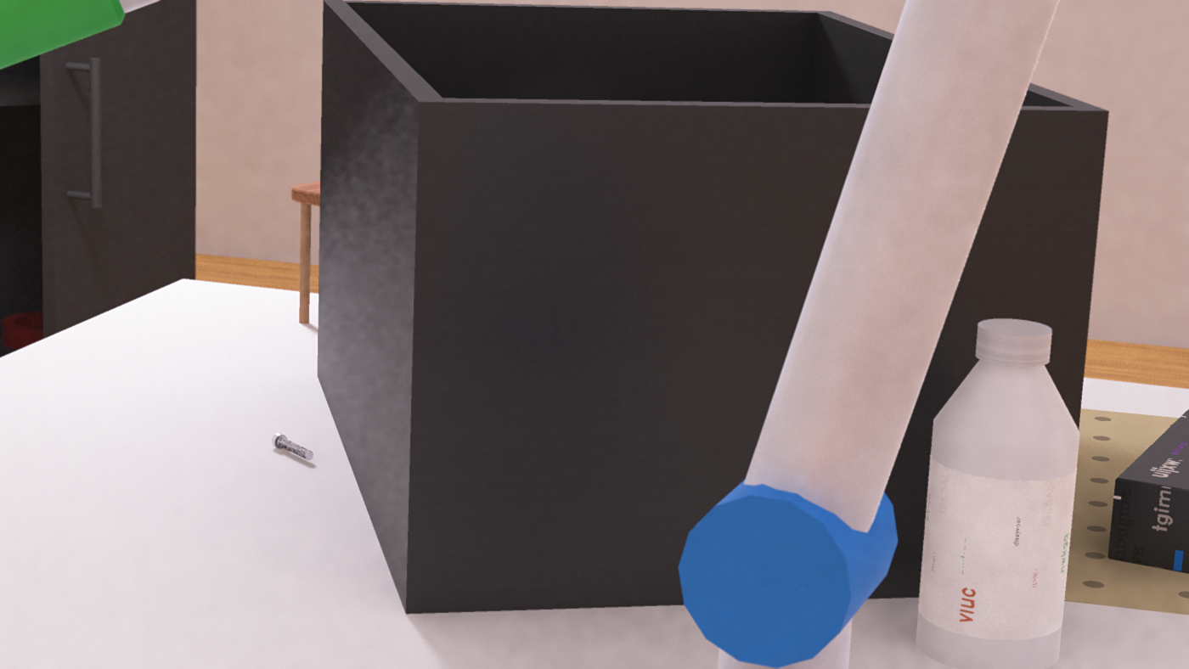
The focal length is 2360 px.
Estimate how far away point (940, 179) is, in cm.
71.5
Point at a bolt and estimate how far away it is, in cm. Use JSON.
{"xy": [290, 446], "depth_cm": 122.8}
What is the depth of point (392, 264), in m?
1.041
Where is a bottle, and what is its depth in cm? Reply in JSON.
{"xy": [999, 508], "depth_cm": 95.4}
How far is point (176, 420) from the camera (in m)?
1.283
